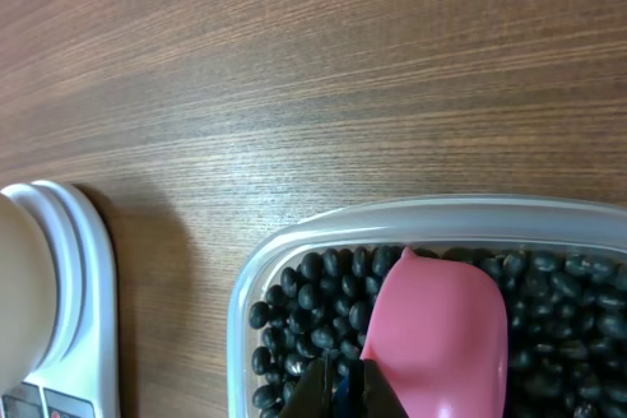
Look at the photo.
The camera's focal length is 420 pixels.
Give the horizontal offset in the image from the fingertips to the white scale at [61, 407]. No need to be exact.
left by 21 cm

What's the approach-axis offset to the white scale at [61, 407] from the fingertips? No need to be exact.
15 cm

